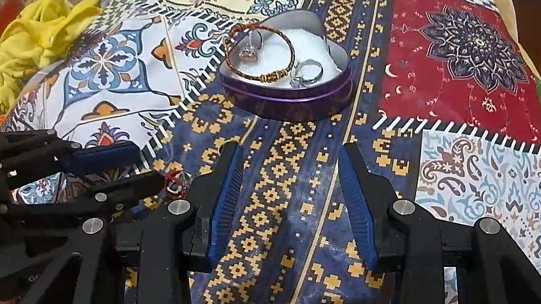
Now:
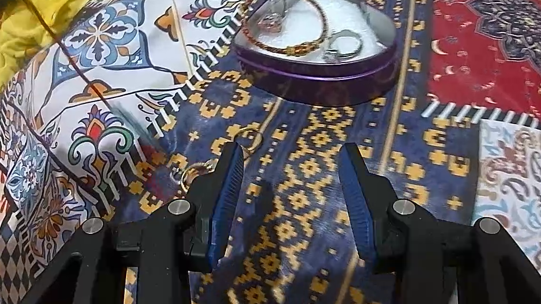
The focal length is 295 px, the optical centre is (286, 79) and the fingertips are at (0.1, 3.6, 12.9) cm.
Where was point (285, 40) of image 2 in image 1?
[260, 69]
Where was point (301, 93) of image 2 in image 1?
[274, 112]
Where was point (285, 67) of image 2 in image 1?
[260, 91]
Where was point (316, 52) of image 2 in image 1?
[285, 79]
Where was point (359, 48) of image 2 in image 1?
[320, 74]
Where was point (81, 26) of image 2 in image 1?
[87, 54]
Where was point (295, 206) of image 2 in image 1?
[268, 200]
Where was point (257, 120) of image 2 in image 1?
[238, 134]
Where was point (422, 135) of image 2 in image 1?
[371, 143]
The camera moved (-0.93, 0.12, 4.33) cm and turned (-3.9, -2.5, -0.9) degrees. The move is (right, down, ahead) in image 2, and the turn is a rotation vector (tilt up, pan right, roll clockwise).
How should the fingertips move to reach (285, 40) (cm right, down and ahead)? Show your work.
In image 1: (260, 69)
Lens distortion: small
Without the rotation = (260, 69) rotated by (3.9, 2.5, 0.9) degrees = (273, 49)
Parallax in x = 273 - 285 = -12 px
Pixels from centre = 273 - 286 = -13 px
Depth = (focal length × move right - pixels from centre × move ahead) / parallax = (295 × (-0.93) - (-13) × 4.33) / (-12) = (-274.35 - (-56.29)) / (-12) = -218.06 / (-12) = 18.2 cm
Right of the camera = (x - centre x) × depth / focal length = (285 - 286) × 18.2 / 295 = -0.1 cm
Down from the camera = (y - centre y) × depth / focal length = (40 - 79) × 18.2 / 295 = -2.4 cm
Offset = (right, down, depth) - fingertips = (-0.1, -2.4, 18.2) - (0.1, 3.6, 12.9) = (-0.2, -6.0, 5.3) cm
Between the fingers? no
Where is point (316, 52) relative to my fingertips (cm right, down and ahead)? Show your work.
In image 1: (285, 79)
Lens distortion: small
Without the rotation = (285, 79) rotated by (3.9, 2.5, 0.9) degrees = (298, 59)
Parallax in x = 298 - 316 = -18 px
Pixels from centre = 298 - 286 = 12 px
Depth = (focal length × move right - pixels from centre × move ahead) / parallax = (295 × (-0.93) - 12 × 4.33) / (-18) = (-274.35 - 51.96) / (-18) = -326.31 / (-18) = 18.1 cm
Right of the camera = (x - centre x) × depth / focal length = (316 - 286) × 18.1 / 295 = 1.8 cm
Down from the camera = (y - centre y) × depth / focal length = (52 - 79) × 18.1 / 295 = -1.7 cm
Offset = (right, down, depth) - fingertips = (1.8, -1.7, 18.1) - (0.1, 3.6, 12.9) = (1.7, -5.3, 5.2) cm
Between the fingers? no
